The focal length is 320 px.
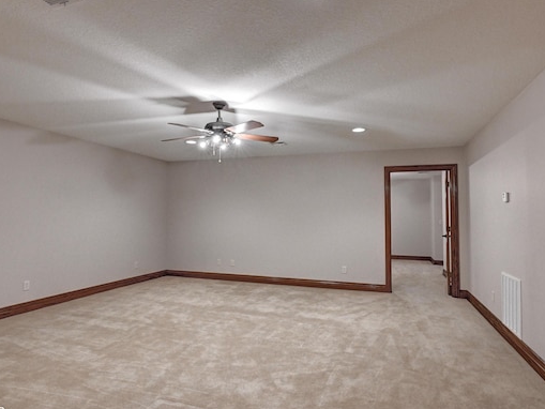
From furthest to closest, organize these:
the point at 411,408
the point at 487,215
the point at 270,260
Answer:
the point at 270,260
the point at 487,215
the point at 411,408

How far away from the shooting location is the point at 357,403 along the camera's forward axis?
218 cm

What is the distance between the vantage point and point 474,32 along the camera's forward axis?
2029 millimetres

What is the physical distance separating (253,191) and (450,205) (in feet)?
11.4

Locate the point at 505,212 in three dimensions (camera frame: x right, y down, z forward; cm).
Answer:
(243, 8, 341)

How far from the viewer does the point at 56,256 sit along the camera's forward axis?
4611mm

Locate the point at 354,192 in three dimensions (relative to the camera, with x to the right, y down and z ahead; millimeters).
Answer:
(1457, -217, 5768)

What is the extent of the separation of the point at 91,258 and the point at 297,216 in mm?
3548

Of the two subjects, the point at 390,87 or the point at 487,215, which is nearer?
the point at 390,87

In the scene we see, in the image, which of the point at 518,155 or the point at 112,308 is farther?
the point at 112,308

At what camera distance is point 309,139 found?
4890mm

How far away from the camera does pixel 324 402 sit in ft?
7.20

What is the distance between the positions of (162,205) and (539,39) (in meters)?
6.40

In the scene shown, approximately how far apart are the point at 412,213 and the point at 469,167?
4.96 m

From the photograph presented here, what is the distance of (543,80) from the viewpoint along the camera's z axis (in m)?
2.57

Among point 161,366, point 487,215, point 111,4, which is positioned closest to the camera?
point 111,4

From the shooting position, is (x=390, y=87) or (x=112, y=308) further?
(x=112, y=308)

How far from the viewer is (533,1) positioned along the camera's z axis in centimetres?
172

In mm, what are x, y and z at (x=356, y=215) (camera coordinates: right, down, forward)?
(1471, 200, 5749)

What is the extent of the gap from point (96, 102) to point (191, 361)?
2689 millimetres

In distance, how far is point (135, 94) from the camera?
3.10 meters

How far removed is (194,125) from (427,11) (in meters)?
3.05

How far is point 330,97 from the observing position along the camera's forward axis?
10.4ft
